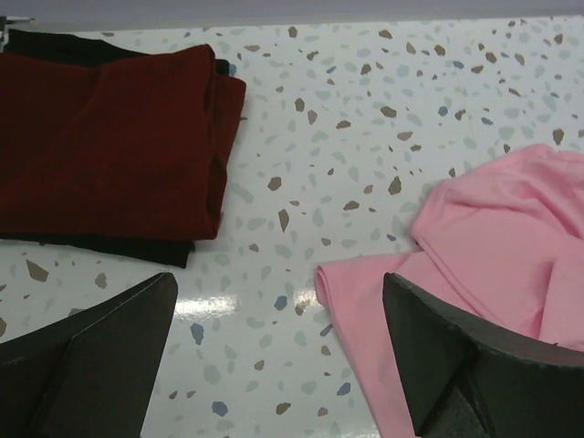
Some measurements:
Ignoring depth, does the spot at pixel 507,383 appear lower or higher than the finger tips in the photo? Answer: The spot at pixel 507,383 is lower in the photo.
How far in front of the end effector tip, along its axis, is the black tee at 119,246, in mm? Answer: Ignoring sideways offset, the black tee at 119,246 is ahead of the fingertips along the gripper's axis by 141 millimetres.
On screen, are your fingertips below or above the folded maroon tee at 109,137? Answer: The fingertips appear below the folded maroon tee at 109,137 in the image.
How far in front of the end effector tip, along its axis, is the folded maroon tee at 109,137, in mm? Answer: Ignoring sideways offset, the folded maroon tee at 109,137 is ahead of the fingertips along the gripper's axis by 220 millimetres.
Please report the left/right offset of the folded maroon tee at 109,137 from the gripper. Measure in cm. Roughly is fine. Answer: Taken left-right from the claw, the folded maroon tee at 109,137 is located 18 centimetres to the left.
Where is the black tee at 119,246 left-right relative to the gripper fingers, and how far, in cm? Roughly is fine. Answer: Compared with the fingertips, the black tee at 119,246 sits off to the side by 17 centimetres to the left.
